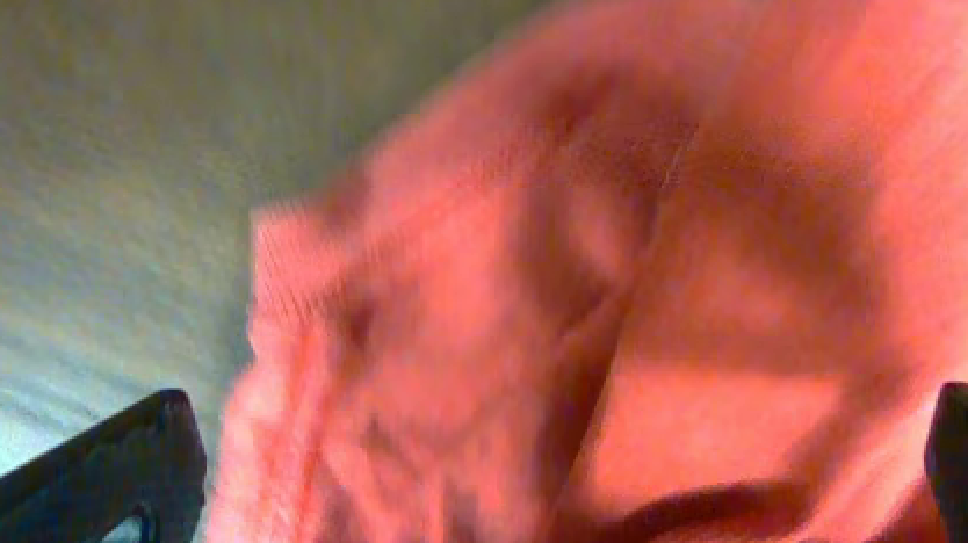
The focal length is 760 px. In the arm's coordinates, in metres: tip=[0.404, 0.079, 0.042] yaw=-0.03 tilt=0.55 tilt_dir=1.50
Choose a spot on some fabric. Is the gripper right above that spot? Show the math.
Fabric: at (797, 193)
Spot straight below the gripper: (557, 356)
Error right in the picture ≈ 0.049 m
Error up in the picture ≈ 0.032 m
Picture right, in the arm's axes = (cos(yaw), sin(yaw)) = (cos(-0.03), sin(-0.03)) = (1.000, -0.030)
Picture up, in the arm's axes = (-sin(yaw), cos(yaw)) = (0.030, 1.000)
Move = error right × picture right + error up × picture up = 0.049 × (1.000, -0.030) + 0.032 × (0.030, 1.000) = (0.050, 0.031) m
Target = tip + move = (0.404, 0.079) + (0.050, 0.031) = (0.454, 0.110) m
Length of the move = √(0.050² + 0.031²) = 0.059 m
Lined up (within 0.02 m)? 0.059 ≥ 0.02, so no
